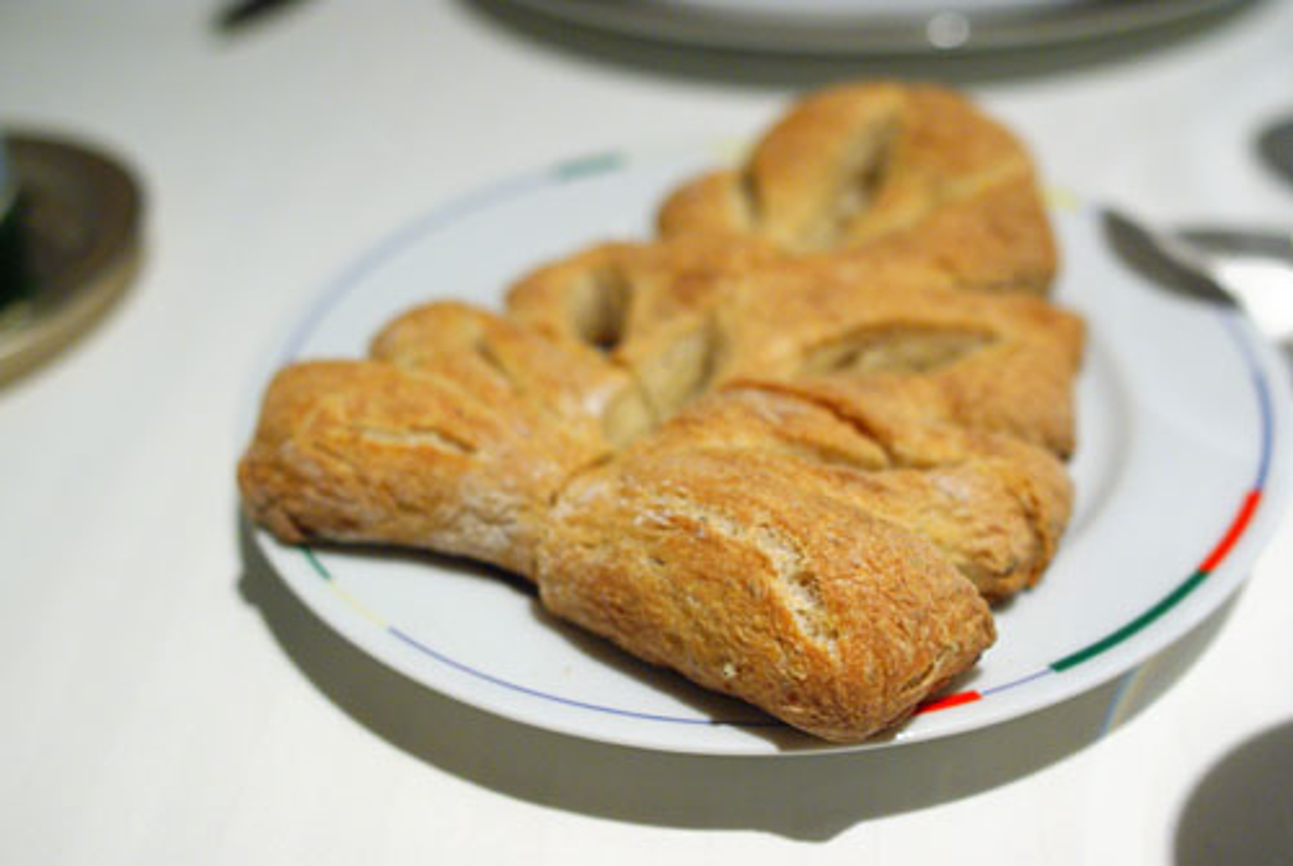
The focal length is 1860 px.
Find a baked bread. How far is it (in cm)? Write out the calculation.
Pixel: (735, 420)
Opposite edges: (246, 505), (1077, 358)
Span in the image = √((1077 - 246)² + (505 - 358)²) = 844 px
Actual span ≈ 20.0 cm
Distance = focal length · actual span / span in the image = 1860 · 20.0 / 844 = 44.1 cm
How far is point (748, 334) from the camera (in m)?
0.47
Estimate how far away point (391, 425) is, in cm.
44.1
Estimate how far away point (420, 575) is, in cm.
44.0
